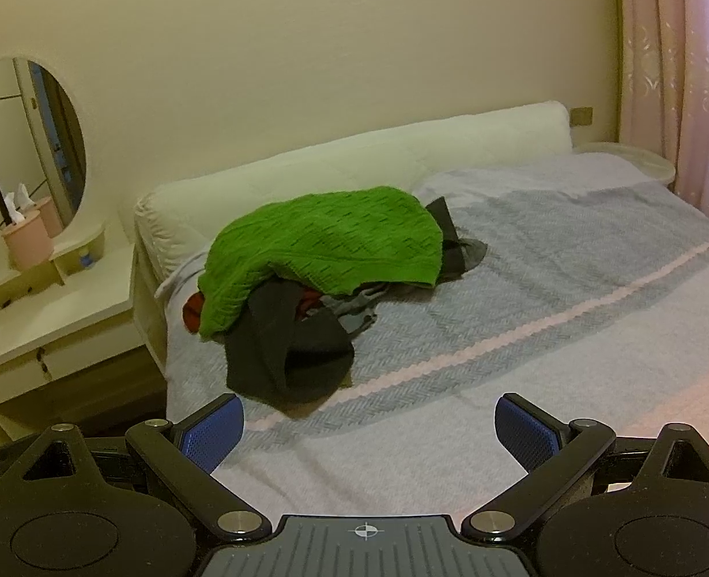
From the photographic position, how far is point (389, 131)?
113.2cm

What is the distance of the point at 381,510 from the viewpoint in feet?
1.767

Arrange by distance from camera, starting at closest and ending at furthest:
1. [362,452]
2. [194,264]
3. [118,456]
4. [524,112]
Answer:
[118,456], [362,452], [194,264], [524,112]

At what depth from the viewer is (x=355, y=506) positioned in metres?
0.551

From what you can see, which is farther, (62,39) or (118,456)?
(62,39)

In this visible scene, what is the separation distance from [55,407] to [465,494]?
110.9 centimetres

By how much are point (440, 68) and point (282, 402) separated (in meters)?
0.944

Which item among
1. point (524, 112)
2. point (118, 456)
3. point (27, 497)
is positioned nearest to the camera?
point (27, 497)

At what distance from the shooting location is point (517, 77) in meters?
1.164

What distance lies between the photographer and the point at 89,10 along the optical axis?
0.649 metres

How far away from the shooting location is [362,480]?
0.582 m

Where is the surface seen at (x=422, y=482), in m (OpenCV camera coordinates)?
(0.095, 0.274, 0.565)

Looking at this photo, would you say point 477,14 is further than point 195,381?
Yes

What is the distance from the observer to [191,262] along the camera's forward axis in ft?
2.927

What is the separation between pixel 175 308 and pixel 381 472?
1.709ft

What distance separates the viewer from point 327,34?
90.3cm

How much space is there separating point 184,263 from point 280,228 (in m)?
0.288

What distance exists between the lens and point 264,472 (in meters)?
0.611

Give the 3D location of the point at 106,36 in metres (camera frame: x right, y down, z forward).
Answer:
(-0.539, -0.540, 0.702)

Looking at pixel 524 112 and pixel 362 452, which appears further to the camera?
pixel 524 112

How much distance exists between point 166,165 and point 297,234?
1.475 feet

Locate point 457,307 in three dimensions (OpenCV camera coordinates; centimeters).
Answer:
(19.0, 3.6, 78.7)

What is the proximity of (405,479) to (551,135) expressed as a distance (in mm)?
1192
